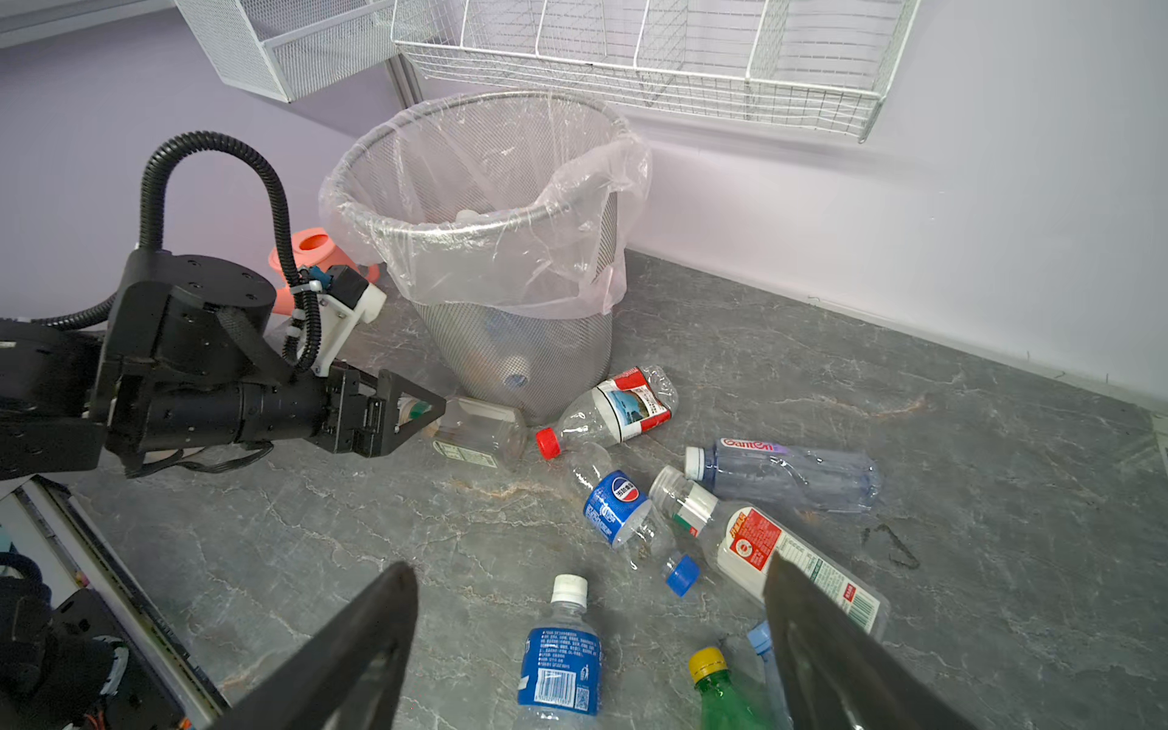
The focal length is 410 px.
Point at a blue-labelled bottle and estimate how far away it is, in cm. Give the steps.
Location: (622, 513)
Edges: (606, 541), (652, 502)
Span in pixels = √((652 − 606)² + (541 − 502)²) = 60 px
Real span ≈ 5.5 cm
Depth = focal length × real span ÷ span in pixels = 410 × 5.5 ÷ 60 = 37.6 cm
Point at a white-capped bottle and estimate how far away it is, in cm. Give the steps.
Location: (561, 650)
Edges: (524, 650), (600, 657)
Span in pixels = √((600 − 524)² + (657 − 650)²) = 76 px
Real span ≈ 6.0 cm
Depth = focal length × real span ÷ span in pixels = 410 × 6.0 ÷ 76 = 32.4 cm
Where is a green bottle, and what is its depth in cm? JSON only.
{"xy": [724, 703], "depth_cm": 31.4}
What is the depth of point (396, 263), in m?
0.313
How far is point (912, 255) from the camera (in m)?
0.530
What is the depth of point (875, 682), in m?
0.060
